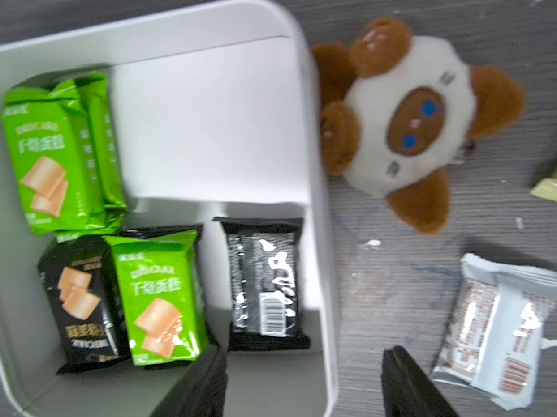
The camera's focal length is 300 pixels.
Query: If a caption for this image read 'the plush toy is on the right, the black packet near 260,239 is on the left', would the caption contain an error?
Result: No
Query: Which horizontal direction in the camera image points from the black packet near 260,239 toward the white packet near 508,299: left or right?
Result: Right
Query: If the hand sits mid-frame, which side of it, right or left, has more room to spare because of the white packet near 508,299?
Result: Left
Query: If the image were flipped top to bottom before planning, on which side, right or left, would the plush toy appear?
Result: Right
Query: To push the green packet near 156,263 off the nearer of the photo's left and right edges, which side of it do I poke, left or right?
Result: Right
